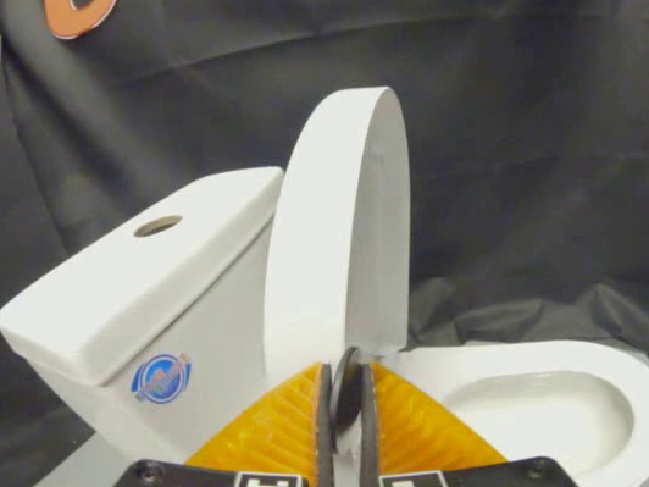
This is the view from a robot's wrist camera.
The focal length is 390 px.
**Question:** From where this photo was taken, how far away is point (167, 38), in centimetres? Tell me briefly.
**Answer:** Looking through the camera, point (167, 38) is about 79.2 cm away.

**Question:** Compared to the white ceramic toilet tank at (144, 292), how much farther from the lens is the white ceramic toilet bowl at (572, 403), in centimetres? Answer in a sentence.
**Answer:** Depth-wise, the white ceramic toilet bowl at (572, 403) exceeds the white ceramic toilet tank at (144, 292) by 19.2 cm.

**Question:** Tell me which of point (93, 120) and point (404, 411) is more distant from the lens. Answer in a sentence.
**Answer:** Of point (93, 120) and point (404, 411), the more remote from the camera is point (93, 120).

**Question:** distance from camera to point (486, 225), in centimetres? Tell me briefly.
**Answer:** Point (486, 225) appears at a camera distance of 95.2 cm.

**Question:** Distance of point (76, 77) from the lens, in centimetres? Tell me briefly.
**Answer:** Looking through the camera, point (76, 77) is about 85.5 cm away.

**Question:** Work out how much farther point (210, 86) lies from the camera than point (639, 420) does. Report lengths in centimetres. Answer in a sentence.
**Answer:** The additional distance from the camera to point (210, 86), beyond point (639, 420), is 52.6 cm.

